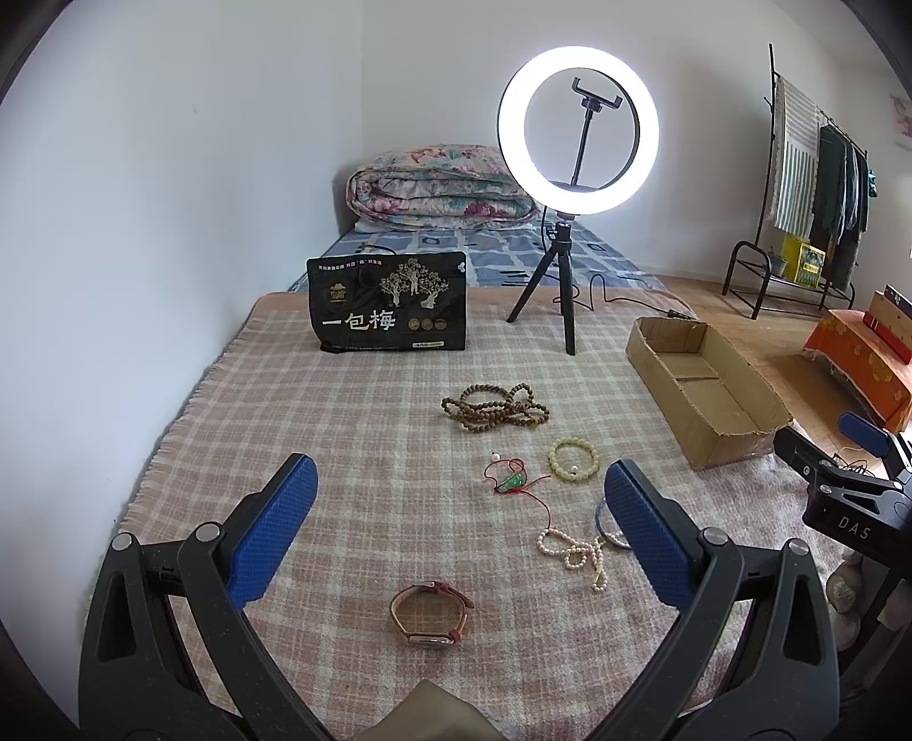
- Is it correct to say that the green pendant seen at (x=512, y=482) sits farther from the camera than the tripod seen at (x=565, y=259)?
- No
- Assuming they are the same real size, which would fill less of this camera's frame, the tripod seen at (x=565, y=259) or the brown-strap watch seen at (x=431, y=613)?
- The tripod
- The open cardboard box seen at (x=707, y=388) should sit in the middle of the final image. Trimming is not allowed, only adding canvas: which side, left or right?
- Right
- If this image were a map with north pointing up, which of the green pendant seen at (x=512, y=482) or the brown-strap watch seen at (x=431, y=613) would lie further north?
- The green pendant
